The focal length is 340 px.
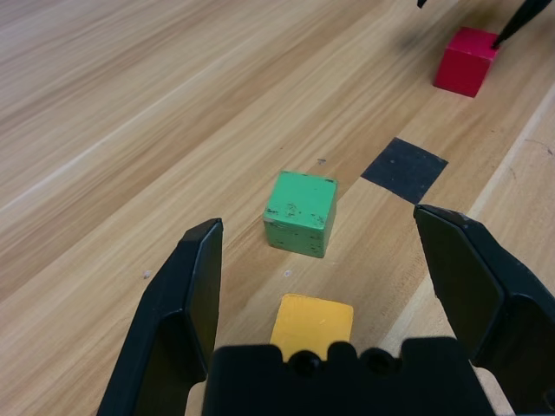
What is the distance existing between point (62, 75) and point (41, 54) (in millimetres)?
52

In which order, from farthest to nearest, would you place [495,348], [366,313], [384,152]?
[384,152], [366,313], [495,348]

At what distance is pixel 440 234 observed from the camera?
0.104 meters

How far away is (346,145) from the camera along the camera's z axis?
0.288 meters

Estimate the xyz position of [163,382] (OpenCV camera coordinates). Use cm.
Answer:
(-2.4, 3.6, 7.1)

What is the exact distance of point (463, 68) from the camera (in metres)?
0.290

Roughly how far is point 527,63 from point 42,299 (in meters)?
0.451

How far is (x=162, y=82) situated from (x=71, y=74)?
0.110 m

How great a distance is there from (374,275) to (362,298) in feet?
0.060

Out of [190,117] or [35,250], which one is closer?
[35,250]

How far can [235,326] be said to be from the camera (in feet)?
0.676

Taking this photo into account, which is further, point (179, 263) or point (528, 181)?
point (528, 181)

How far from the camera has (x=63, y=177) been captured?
0.944ft

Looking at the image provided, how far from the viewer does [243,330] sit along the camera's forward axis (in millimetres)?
204

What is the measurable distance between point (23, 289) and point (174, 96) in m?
0.215

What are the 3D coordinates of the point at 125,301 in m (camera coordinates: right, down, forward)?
(-0.098, 0.058, 0.219)

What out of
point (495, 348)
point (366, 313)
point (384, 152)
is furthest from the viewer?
point (384, 152)

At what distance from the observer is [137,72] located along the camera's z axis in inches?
14.53

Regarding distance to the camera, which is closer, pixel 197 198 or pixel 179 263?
pixel 179 263

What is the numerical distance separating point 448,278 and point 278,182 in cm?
13.1

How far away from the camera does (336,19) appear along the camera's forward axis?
0.394m

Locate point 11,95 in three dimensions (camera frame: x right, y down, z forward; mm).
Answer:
(-278, -120, 355)

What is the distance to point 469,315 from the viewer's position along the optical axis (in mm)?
87
